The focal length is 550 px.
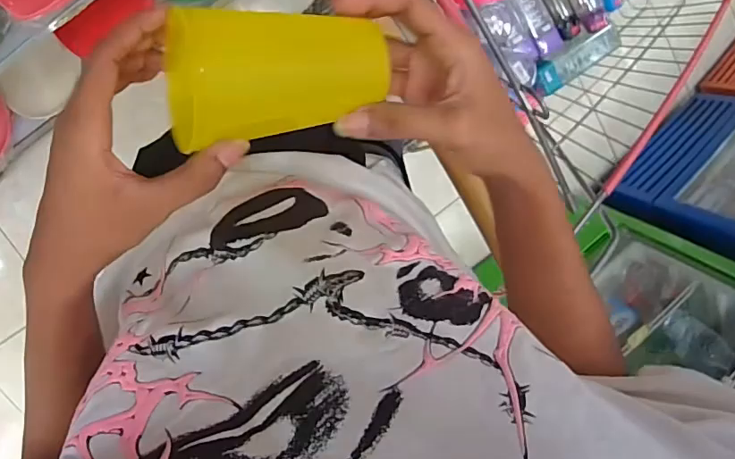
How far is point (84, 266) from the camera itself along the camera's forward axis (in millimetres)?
279

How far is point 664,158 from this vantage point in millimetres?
1377

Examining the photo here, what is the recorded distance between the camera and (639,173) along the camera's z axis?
4.583ft

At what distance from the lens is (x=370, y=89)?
300mm

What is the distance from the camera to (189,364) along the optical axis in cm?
28.8

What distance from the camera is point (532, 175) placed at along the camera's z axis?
1.092 ft

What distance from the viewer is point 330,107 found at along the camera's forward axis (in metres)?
0.300
